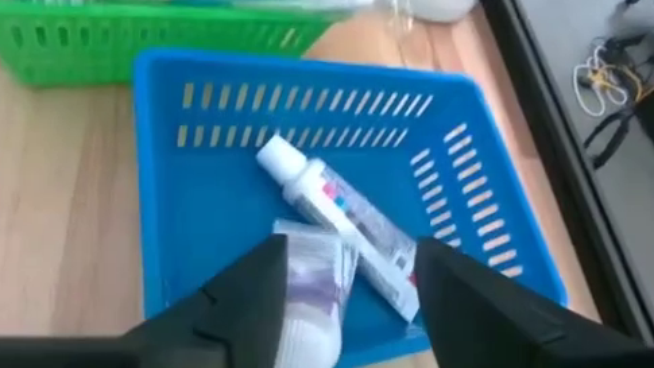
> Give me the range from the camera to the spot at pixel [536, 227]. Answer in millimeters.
Roughly 180 millimeters.
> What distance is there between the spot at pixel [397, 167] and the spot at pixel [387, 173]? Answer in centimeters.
Roughly 0.7 centimeters.
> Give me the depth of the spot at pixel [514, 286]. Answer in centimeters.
Roughly 7.6 centimeters.
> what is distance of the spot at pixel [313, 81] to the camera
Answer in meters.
Roughly 0.178 meters.
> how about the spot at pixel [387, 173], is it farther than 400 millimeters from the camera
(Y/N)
N.
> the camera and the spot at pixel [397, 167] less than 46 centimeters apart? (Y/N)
Y.
